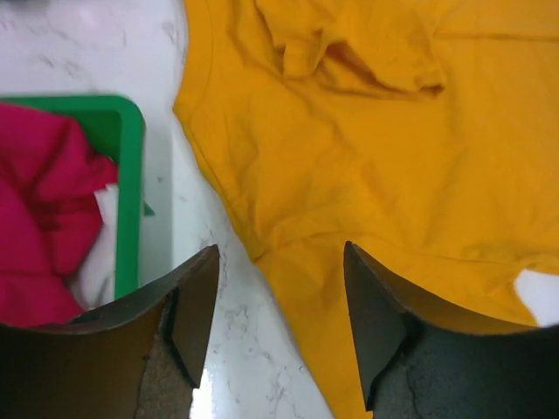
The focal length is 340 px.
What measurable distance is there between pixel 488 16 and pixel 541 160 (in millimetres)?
155

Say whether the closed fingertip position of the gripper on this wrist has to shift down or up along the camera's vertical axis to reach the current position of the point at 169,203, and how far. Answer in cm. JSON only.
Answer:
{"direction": "up", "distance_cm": 2.4}

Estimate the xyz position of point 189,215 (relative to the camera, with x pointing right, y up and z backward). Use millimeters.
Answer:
(-70, -3, -250)

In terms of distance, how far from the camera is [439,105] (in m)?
0.301

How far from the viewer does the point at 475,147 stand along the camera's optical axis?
0.293 m

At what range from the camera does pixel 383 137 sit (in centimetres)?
28.3

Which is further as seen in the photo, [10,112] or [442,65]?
[442,65]

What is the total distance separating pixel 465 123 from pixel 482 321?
27.7cm

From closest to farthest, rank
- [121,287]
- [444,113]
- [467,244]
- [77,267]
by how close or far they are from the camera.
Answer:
[121,287]
[77,267]
[467,244]
[444,113]

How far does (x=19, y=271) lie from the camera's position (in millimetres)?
187

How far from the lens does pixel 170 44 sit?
0.290 m

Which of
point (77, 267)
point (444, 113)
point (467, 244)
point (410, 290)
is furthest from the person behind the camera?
point (444, 113)

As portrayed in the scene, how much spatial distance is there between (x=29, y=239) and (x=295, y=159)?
17.9 cm

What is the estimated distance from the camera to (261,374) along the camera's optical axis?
0.225 m

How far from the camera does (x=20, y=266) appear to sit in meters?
0.187

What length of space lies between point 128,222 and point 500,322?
17.2cm

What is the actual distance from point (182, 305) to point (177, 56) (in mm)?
257

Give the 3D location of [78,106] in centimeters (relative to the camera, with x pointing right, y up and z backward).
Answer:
(-12.1, 6.2, -19.9)

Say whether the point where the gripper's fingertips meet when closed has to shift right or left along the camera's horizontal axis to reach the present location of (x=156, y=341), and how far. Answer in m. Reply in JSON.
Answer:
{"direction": "left", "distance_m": 0.027}

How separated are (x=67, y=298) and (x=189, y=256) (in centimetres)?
7.6

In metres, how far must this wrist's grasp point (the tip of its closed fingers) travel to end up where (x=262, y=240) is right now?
0.071

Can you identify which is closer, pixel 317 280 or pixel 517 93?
pixel 317 280

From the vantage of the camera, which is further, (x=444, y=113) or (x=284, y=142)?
(x=444, y=113)

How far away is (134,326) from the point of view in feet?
0.219

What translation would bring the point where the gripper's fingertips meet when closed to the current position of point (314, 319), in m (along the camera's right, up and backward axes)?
(0.022, -0.055, -0.080)

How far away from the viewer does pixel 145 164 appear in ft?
0.845

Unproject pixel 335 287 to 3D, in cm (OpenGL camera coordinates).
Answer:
(3.5, -5.2, -23.1)
